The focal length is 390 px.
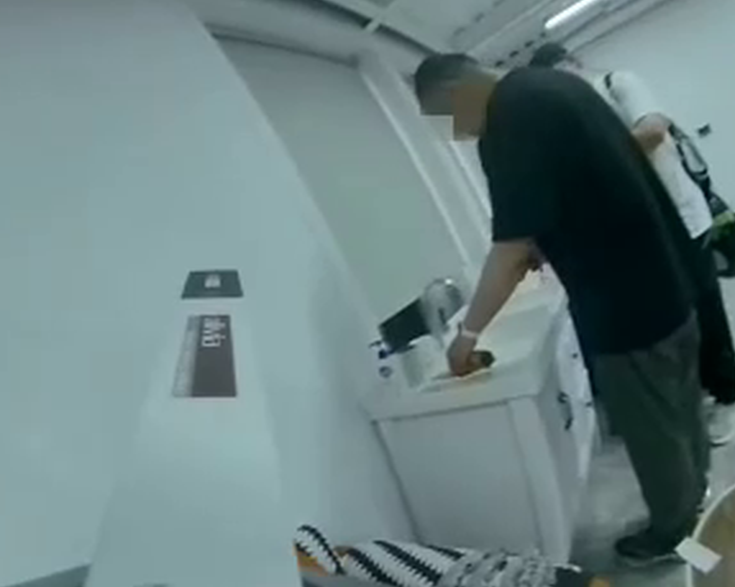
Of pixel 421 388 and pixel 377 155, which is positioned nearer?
pixel 421 388

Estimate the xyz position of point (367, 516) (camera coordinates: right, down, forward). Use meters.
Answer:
(0.037, 0.647, 1.059)

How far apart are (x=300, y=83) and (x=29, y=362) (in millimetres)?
2116

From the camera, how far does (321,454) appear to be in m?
0.994

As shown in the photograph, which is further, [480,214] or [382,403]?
[480,214]

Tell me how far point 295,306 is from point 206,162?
0.501m

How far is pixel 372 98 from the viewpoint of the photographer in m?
2.797

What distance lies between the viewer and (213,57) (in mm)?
1355

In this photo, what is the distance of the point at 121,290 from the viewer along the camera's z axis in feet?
2.310

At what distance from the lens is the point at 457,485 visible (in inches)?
44.42

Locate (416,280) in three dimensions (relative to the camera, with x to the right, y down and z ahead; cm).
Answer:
(25.7, -6.9, 218.4)

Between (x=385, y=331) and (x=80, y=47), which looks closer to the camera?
(x=80, y=47)

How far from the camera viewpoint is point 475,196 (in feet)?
10.015

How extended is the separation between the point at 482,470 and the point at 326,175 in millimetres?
1432

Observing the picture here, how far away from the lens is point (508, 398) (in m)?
1.005

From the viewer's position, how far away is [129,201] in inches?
31.78

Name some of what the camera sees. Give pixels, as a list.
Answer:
- person [590, 290]

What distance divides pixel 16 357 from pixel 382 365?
999 millimetres
